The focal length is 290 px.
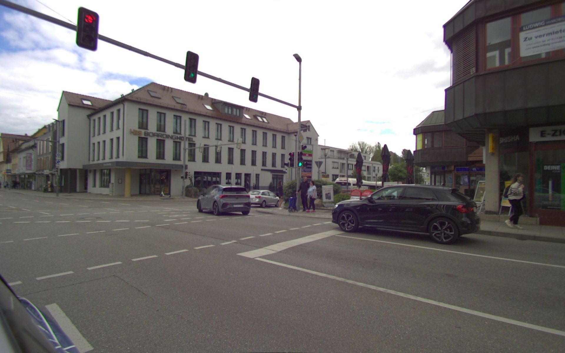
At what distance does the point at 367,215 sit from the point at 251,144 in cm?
3851

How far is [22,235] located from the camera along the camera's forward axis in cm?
798

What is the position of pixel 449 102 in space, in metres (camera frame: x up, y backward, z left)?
(2.72, -11.28, -6.60)

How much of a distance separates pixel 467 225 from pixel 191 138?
116ft

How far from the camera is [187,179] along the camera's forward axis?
37.8 metres

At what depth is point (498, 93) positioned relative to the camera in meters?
9.54

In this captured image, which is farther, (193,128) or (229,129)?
(229,129)

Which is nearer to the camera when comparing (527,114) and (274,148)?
(527,114)

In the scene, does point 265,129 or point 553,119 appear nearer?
point 553,119

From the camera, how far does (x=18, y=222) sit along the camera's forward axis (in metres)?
10.6

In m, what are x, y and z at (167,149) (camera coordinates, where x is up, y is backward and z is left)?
(3.10, -35.77, 13.46)

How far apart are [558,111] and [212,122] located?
36.7 meters

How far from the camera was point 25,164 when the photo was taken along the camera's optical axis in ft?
177

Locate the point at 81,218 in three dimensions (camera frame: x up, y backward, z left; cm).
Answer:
(-173, -1211, 810)

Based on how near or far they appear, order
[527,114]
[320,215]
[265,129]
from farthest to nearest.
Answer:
[265,129] → [320,215] → [527,114]

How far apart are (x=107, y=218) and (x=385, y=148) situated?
51.4ft

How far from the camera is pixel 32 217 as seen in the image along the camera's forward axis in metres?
12.2

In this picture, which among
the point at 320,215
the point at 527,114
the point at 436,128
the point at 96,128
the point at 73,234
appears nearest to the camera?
the point at 73,234

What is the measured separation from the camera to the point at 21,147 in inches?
2630

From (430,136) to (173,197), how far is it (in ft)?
98.4

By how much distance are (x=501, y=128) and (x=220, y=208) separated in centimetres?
1171

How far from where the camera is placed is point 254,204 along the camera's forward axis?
1442 centimetres

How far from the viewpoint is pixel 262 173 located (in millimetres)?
47560
